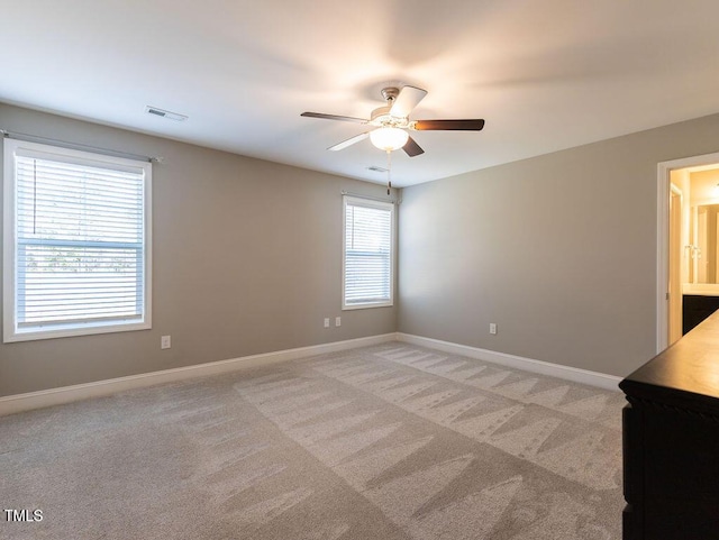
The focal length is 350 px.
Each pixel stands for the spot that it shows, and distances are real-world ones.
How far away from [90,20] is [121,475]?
2.56 metres

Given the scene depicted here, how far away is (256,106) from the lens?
2.85m

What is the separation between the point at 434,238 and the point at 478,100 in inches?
104

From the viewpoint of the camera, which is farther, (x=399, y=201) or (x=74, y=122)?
(x=399, y=201)

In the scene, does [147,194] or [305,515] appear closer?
[305,515]

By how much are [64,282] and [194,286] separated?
1.09 m

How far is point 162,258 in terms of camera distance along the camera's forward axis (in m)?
3.59

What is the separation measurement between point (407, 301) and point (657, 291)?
311 cm

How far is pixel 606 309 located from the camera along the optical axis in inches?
139

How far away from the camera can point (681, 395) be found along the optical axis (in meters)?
0.59

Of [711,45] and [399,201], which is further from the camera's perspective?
[399,201]

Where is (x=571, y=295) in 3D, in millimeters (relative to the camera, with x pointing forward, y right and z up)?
(3779, 2288, -279)

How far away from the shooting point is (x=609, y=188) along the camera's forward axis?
3.49 m

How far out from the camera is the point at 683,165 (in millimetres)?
3051

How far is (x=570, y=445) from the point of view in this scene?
2.38 metres

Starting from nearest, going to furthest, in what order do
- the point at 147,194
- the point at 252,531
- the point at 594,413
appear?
the point at 252,531
the point at 594,413
the point at 147,194

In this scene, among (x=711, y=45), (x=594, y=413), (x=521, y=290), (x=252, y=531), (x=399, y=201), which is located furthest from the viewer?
(x=399, y=201)

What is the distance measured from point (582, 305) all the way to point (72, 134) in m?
5.21

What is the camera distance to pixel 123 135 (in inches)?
133

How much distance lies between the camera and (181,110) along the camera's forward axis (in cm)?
296

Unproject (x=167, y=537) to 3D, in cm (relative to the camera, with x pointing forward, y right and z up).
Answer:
(159, -87, -121)

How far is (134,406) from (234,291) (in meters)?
1.49

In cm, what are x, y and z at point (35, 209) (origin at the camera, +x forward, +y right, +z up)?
(298, -276, 52)
